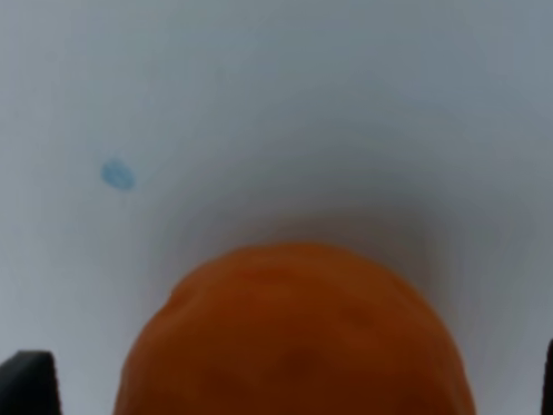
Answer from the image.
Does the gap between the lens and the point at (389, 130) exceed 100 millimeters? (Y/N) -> Y
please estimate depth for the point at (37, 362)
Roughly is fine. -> approx. 110 millimeters
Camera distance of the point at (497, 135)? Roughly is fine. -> approx. 165 millimeters
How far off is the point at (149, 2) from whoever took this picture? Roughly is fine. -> approx. 162 millimeters
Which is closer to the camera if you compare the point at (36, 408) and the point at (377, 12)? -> the point at (36, 408)
